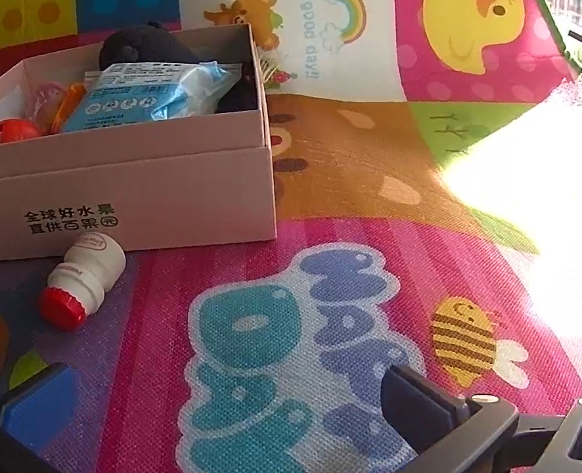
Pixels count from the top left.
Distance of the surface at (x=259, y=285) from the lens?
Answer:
8.5 inches.
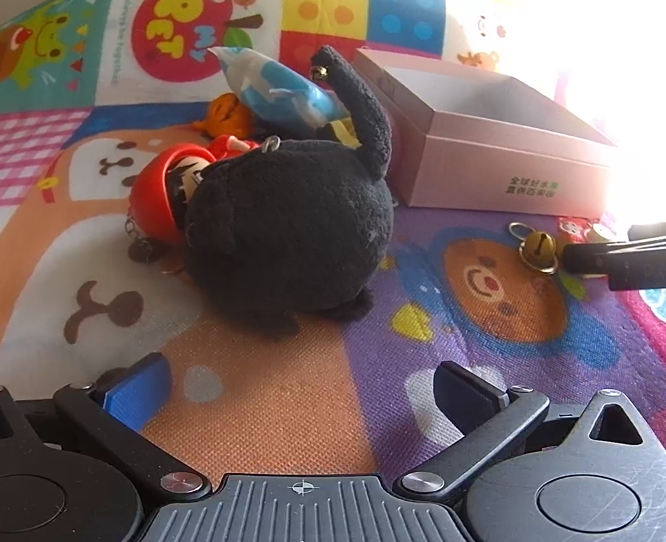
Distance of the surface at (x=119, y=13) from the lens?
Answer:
13.4 inches.
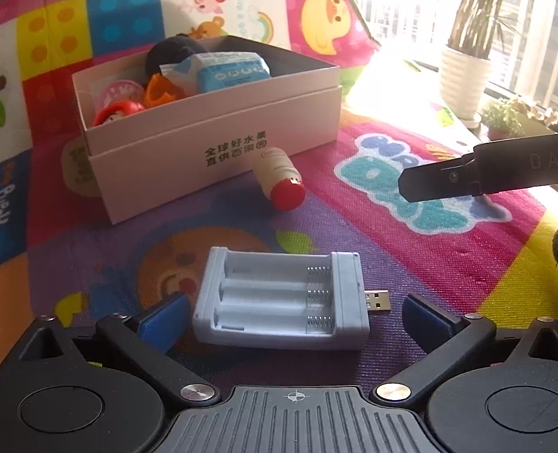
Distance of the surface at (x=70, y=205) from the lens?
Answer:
8.6 inches.
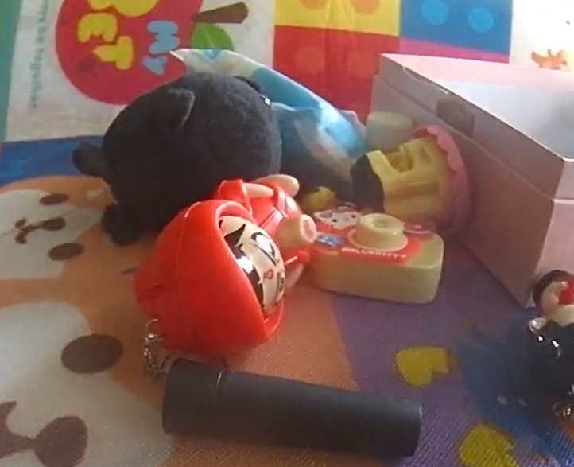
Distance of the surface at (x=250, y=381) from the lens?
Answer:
6.5 inches.
